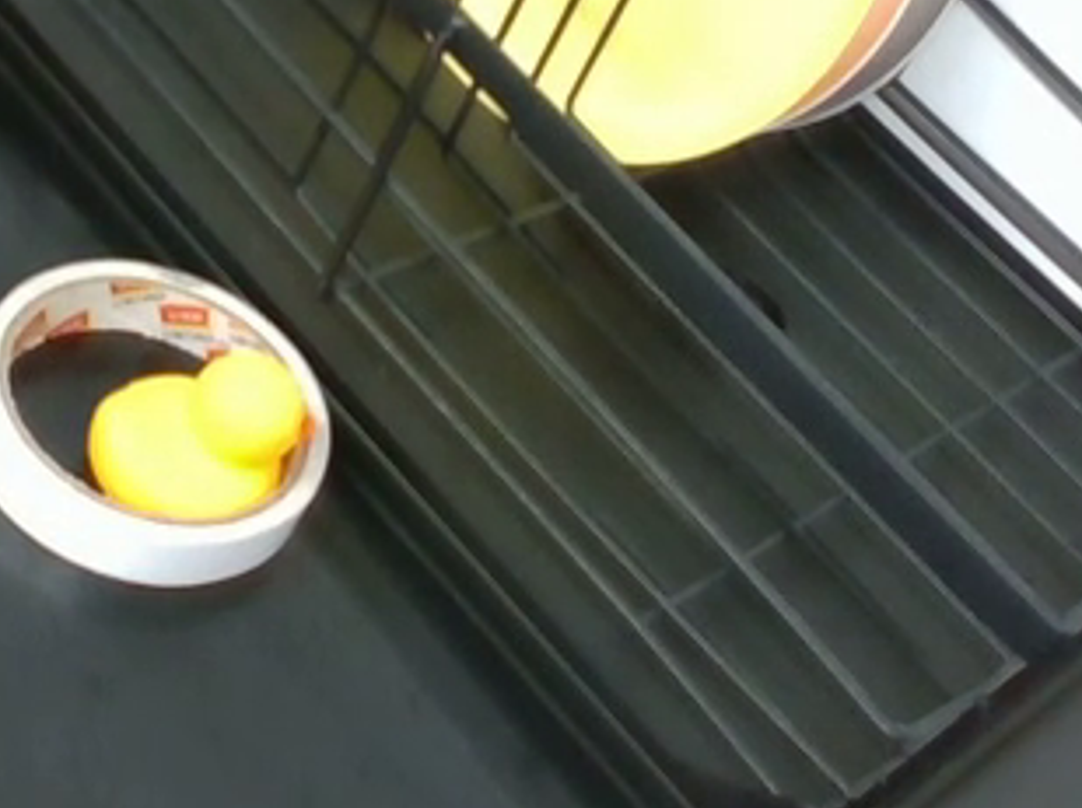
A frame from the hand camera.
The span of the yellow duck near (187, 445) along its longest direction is 55 mm.
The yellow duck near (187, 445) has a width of 39 mm.
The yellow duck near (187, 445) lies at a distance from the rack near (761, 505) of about 186 mm.
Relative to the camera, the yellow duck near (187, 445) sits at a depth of 526 mm.
